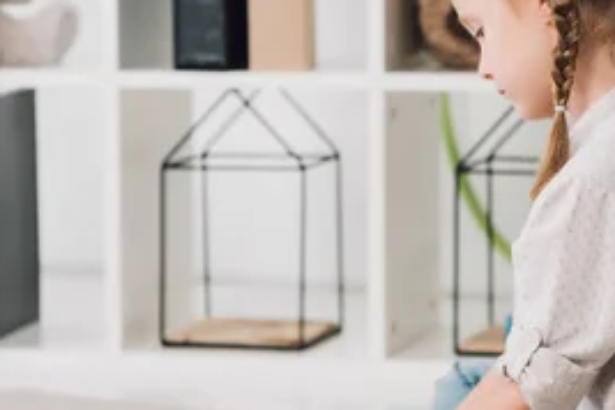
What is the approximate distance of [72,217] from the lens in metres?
3.29

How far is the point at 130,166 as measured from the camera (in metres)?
2.57

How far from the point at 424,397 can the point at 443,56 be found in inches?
16.2

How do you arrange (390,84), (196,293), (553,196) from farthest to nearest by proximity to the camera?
(196,293)
(390,84)
(553,196)

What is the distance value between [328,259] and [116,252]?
0.67 meters

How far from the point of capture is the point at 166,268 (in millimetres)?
2717

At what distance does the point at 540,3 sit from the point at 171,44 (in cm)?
117

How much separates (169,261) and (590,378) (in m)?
1.26

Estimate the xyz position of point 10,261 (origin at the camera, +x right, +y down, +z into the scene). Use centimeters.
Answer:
(-37, 7, 267)

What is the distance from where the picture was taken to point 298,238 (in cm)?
316

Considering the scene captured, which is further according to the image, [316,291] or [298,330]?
[316,291]

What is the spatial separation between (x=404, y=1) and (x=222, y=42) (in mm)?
224

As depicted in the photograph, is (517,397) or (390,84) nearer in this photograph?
(517,397)

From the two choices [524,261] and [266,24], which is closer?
[524,261]

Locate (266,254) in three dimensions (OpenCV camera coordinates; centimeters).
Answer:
(-6, 7, 318)

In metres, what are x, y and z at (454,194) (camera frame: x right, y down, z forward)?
(0.20, -0.01, 2.90)

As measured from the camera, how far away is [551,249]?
1.52 meters

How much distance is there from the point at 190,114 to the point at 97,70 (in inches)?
12.8

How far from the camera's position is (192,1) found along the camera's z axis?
8.23 feet

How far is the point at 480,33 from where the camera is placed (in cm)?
164

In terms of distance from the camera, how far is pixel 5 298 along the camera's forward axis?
266 centimetres

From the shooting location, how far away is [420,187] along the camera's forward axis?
8.67ft

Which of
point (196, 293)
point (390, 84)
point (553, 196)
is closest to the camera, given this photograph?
point (553, 196)
